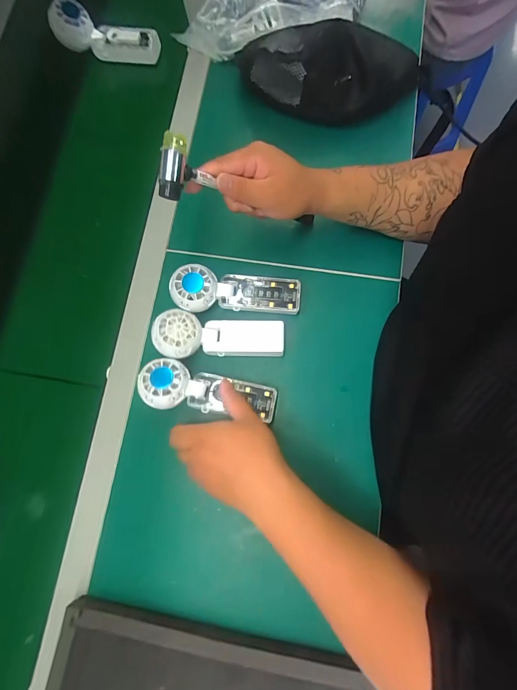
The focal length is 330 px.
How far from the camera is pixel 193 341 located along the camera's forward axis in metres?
0.43

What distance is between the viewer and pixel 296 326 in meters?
0.47

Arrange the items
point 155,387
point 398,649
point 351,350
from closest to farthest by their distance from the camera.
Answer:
1. point 398,649
2. point 155,387
3. point 351,350

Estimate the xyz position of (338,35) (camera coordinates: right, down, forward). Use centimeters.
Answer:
(10.9, -42.2, 43.6)

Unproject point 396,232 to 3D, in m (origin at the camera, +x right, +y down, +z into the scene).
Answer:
(0.188, -0.153, 0.438)

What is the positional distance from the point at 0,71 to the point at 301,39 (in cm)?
100.0

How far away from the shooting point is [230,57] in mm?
513

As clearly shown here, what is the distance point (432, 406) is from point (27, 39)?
132.5 centimetres

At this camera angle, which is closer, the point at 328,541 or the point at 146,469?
the point at 328,541

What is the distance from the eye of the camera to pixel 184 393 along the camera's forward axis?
42.9 centimetres

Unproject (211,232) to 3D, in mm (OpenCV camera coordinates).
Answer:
(-70, -171, 501)

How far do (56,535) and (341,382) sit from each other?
1.602 ft

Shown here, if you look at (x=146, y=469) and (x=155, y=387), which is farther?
(x=146, y=469)

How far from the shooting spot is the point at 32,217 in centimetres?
124.6

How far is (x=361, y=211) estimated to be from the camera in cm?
41.0

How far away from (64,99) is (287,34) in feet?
3.03

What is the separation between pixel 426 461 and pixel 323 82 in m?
0.49

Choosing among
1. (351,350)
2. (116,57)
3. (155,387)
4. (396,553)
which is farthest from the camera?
(116,57)

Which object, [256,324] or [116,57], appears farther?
[116,57]

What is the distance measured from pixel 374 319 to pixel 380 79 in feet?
1.10

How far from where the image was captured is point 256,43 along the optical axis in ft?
1.50

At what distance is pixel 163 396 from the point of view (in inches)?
16.20

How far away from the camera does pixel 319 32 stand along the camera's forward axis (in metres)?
0.44
